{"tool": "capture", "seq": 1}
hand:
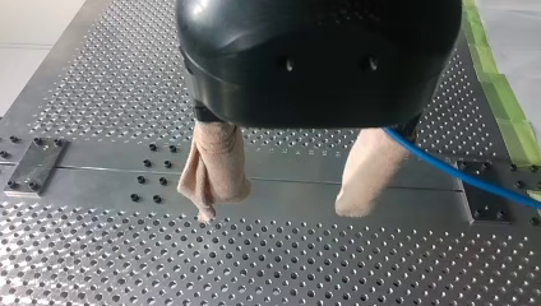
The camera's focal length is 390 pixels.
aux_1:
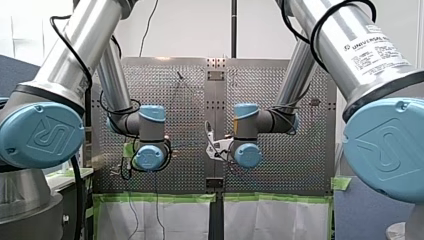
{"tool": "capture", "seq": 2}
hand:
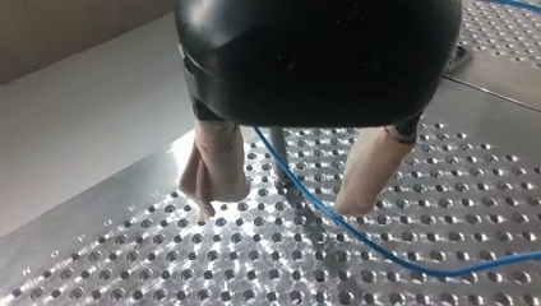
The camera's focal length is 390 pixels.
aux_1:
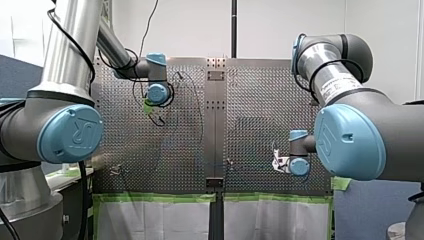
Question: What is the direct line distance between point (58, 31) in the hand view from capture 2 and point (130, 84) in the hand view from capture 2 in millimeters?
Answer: 689

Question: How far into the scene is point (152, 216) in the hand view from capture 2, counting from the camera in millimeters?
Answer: 292

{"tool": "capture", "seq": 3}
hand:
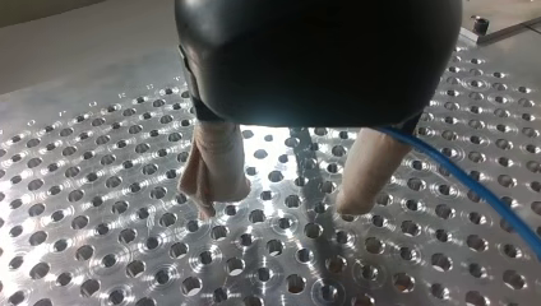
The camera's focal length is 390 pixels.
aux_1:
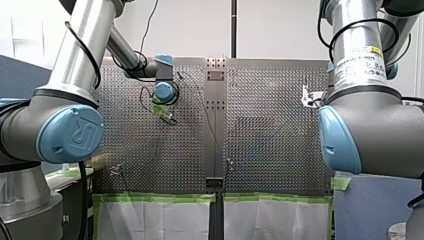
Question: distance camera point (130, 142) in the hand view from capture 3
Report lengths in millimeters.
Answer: 238

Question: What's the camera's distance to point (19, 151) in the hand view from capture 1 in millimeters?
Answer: 574

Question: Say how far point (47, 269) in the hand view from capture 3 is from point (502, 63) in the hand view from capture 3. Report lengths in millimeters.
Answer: 300

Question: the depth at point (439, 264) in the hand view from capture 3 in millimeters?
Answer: 166

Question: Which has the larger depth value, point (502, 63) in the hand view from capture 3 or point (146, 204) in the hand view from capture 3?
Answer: point (502, 63) in the hand view from capture 3

